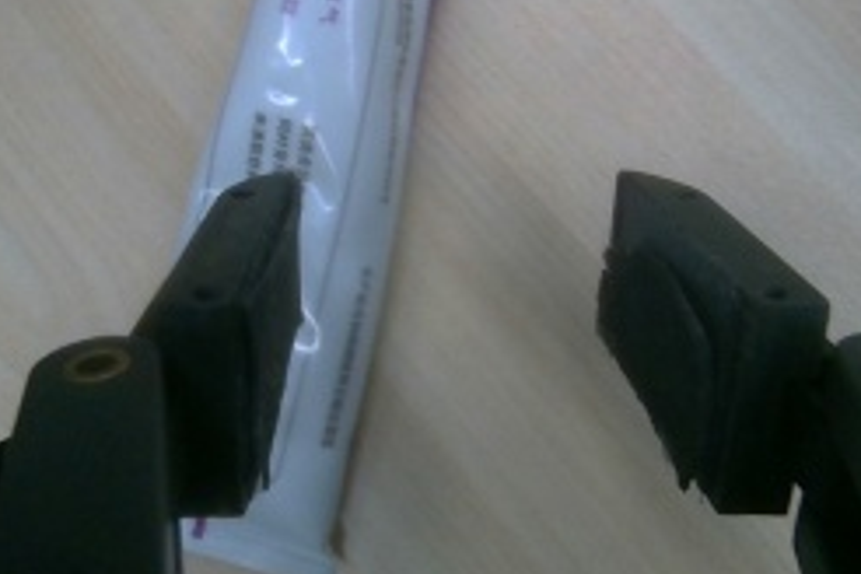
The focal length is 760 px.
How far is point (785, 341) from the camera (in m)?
0.067
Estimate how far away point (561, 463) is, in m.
0.136
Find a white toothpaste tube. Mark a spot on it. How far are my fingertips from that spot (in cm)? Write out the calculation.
Where the fingertips would meet: pixel (447, 223), depth ≈ 11.2 cm
White toothpaste tube: pixel (320, 103), depth ≈ 12.1 cm
Forward = object depth - fingertip depth = 12.1 - 11.2 = 0.9 cm
Right of the fingertips ≈ -1.9 cm
Down from the fingertips ≈ -1.9 cm
Distance = sqrt(forward^2 + right^2 + down^2) = sqrt(0.9^2 + (-1.9)^2 + (-1.9)^2) = 2.8 cm
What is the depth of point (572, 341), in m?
0.137
